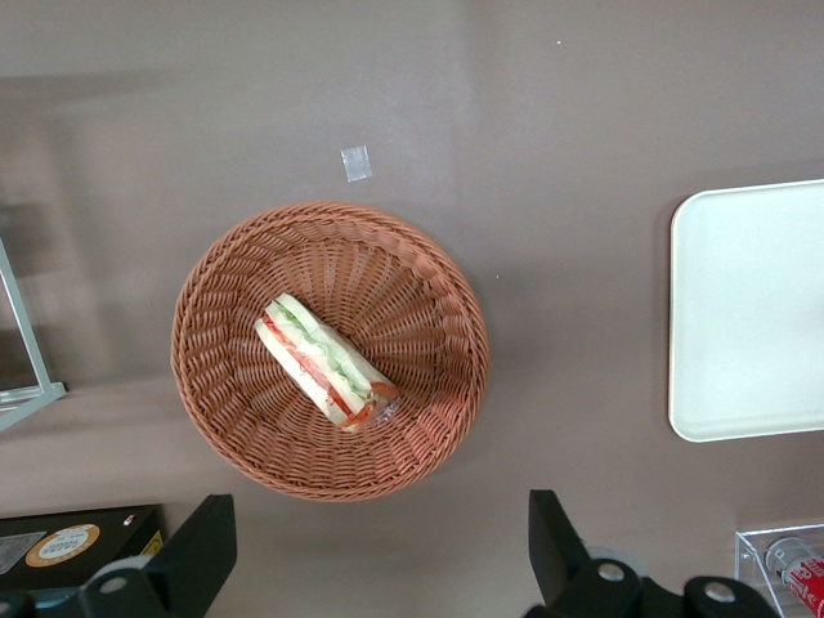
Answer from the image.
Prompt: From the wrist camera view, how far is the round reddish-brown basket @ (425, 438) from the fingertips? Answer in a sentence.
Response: From the fingertips, the distance to the round reddish-brown basket @ (425, 438) comes to 34.9 centimeters.

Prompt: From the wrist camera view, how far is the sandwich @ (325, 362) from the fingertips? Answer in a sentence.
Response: From the fingertips, the distance to the sandwich @ (325, 362) comes to 27.4 centimeters.

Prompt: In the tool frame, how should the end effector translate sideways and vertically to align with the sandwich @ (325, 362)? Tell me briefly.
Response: Shift 6.4 centimeters left and 3.1 centimeters down.

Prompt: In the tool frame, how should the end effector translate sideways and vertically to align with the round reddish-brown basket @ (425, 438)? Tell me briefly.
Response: The gripper should go 2.4 centimeters right and 12.6 centimeters down.

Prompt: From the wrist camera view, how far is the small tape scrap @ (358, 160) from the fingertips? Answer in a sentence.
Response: From the fingertips, the distance to the small tape scrap @ (358, 160) comes to 38.0 centimeters.

